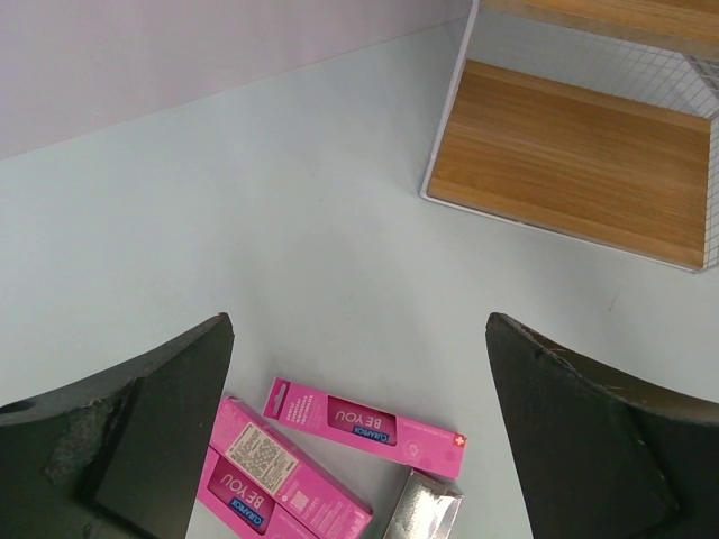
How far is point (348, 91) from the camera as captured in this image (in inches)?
20.19

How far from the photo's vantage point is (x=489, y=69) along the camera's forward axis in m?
0.511

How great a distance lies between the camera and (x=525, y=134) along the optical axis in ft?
1.594

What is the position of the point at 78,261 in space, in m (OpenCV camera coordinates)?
(-0.293, -0.012, 0.446)

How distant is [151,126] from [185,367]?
0.472 metres

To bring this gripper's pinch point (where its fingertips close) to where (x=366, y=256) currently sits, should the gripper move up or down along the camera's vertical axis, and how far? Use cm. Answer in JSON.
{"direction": "up", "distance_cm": 3.4}

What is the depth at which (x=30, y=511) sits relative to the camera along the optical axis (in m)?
0.064

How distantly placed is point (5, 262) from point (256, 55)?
341mm

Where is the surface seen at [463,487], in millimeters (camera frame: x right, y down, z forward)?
(89, 192, 389)

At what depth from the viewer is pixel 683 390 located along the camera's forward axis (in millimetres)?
412

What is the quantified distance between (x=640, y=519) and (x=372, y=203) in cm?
41.6

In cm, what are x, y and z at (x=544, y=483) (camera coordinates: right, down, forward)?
(4.3, 5.0, 10.4)

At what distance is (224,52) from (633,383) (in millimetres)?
501

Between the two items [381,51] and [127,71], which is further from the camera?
[381,51]

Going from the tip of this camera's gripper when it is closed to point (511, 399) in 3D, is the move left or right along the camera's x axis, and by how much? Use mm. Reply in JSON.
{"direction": "right", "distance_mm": 45}

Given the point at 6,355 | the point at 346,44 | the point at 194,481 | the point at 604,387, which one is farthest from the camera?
the point at 346,44

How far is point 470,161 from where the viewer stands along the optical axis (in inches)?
18.70

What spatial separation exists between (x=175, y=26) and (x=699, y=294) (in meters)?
0.584

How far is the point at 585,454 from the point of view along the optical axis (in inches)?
3.33

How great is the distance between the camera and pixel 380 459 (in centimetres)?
39.4

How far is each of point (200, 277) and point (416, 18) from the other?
1.296 ft

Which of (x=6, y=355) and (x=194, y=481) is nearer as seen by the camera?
(x=194, y=481)

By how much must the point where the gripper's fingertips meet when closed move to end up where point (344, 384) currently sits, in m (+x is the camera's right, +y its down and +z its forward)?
(-0.016, 0.088, 0.264)

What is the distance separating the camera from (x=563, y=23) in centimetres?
23.6

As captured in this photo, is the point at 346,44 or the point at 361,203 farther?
the point at 346,44

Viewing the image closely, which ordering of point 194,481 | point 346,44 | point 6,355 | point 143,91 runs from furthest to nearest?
1. point 346,44
2. point 143,91
3. point 6,355
4. point 194,481

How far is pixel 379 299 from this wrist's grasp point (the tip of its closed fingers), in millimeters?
290
